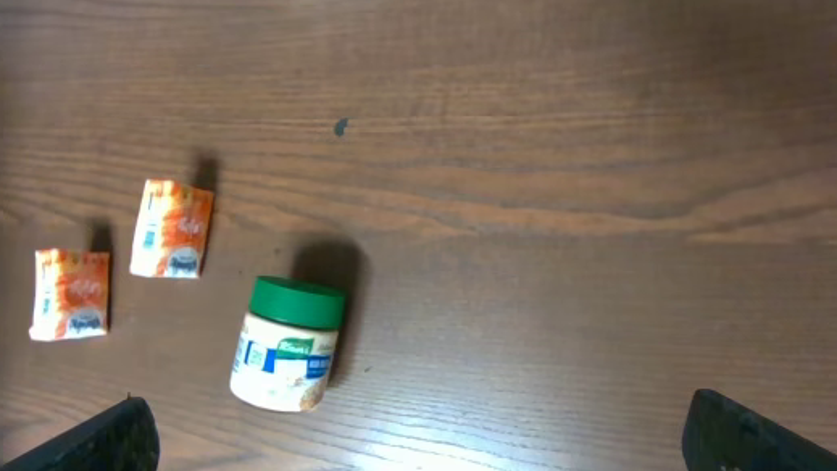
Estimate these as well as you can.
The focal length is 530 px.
breadth of the packet at (x=170, y=236) ... 5.3 cm
range to the packet at (x=170, y=236) ... 40.2 cm
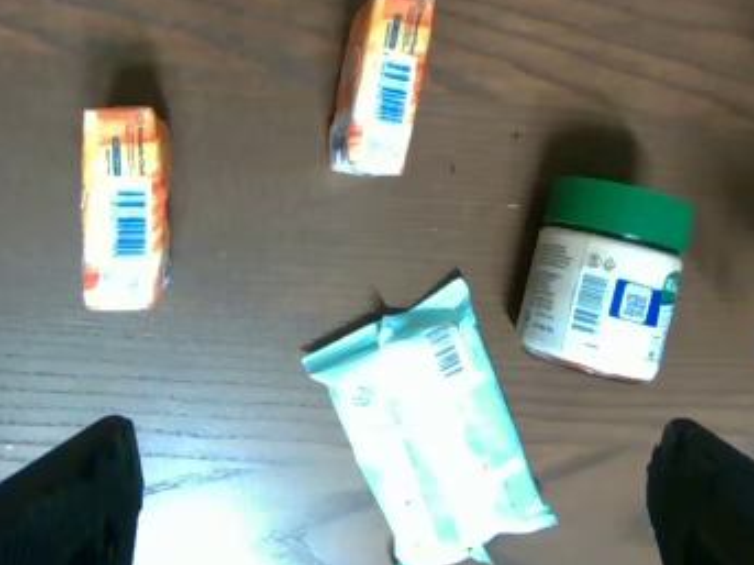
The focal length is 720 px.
breadth of the green-lidded jar ... 6.4 cm
range to the green-lidded jar ... 31.0 cm
